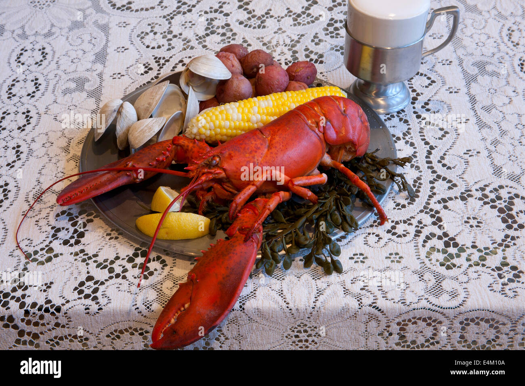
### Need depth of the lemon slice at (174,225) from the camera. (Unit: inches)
26.2

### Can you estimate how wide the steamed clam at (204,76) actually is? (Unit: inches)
2.2

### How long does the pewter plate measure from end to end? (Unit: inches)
12.9

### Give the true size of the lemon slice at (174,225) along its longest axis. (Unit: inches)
2.9

